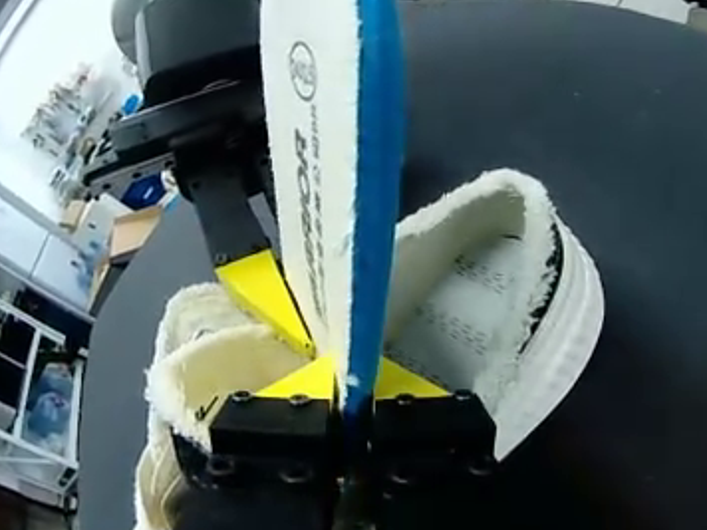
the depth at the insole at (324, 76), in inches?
2.9 in

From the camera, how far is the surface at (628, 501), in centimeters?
9.9 cm

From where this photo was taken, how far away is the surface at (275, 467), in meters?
0.082 m

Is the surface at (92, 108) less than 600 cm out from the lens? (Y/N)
Y

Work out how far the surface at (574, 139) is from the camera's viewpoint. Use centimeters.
17.6 cm

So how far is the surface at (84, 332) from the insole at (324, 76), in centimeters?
393.7 cm

